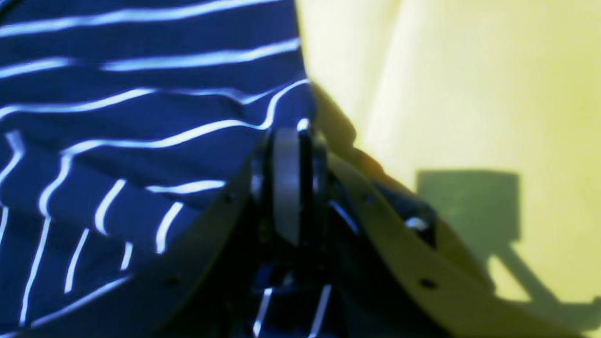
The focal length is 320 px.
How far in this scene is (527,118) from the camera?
14.5 centimetres

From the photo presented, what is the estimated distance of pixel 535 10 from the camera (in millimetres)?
142

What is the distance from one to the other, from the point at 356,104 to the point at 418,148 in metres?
0.036

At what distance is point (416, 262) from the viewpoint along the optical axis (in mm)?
64

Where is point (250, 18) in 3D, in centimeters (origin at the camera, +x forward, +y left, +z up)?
(15.5, 2.4, 7.3)

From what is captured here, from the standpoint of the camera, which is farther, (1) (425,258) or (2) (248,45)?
(2) (248,45)

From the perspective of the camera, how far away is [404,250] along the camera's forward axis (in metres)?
0.067

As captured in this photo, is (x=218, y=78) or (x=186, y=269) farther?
(x=218, y=78)

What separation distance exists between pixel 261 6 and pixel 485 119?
0.386ft

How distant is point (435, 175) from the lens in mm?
151

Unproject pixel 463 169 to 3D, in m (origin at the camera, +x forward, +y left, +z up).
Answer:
(0.149, -0.075, 0.000)

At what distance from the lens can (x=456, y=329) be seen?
0.048m

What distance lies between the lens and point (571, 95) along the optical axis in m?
0.142

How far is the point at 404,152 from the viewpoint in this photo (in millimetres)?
152

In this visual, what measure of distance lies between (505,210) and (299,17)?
13.3 cm

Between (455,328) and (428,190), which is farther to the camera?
(428,190)

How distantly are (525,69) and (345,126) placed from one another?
8.3 centimetres
